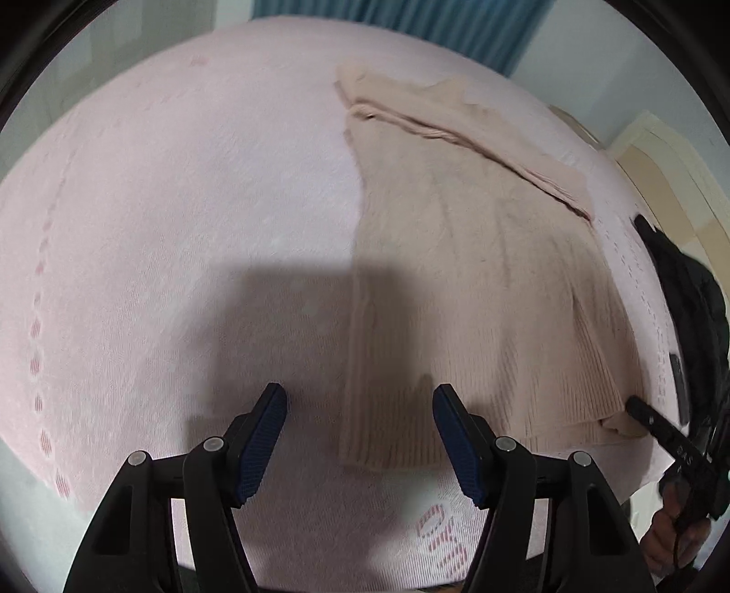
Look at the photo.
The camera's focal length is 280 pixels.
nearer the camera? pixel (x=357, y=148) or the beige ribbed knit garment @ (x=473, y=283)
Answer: the beige ribbed knit garment @ (x=473, y=283)
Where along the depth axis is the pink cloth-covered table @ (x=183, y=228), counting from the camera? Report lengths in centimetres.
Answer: around 14.4 centimetres
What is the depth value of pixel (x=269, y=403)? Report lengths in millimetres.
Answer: around 98 millimetres
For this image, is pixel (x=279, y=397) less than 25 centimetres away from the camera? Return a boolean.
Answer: true
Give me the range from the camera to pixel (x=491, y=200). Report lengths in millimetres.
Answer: around 220 millimetres
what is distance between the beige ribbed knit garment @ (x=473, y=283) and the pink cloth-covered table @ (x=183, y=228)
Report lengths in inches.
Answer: around 7.5 inches
